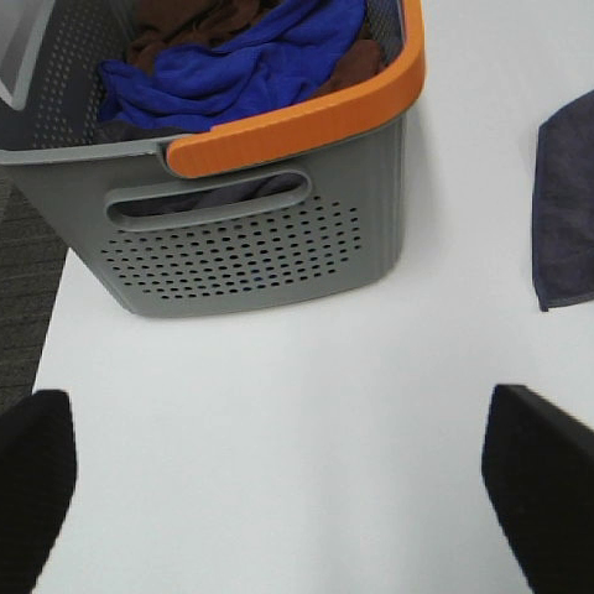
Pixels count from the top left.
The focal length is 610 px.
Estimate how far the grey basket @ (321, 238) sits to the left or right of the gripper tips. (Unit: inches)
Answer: Right 1.3 inches.
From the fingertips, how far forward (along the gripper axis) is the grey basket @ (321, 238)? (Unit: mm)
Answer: 280 millimeters.
